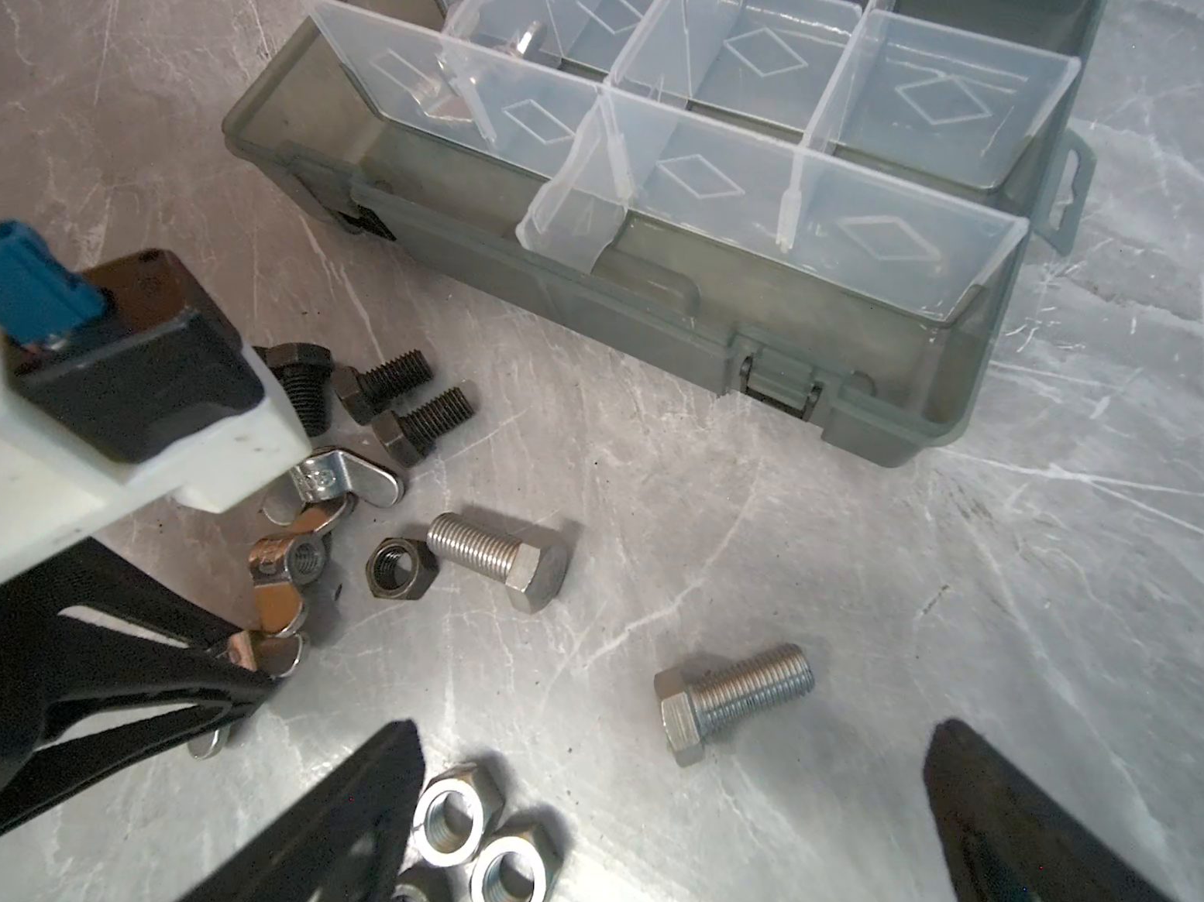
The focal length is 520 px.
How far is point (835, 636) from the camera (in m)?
0.18
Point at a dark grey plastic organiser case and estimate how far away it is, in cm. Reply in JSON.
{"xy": [727, 292], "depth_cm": 22.1}
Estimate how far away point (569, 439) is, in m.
0.21
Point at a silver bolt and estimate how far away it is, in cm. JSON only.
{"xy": [769, 679], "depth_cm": 16.7}
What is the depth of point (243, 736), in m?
0.19
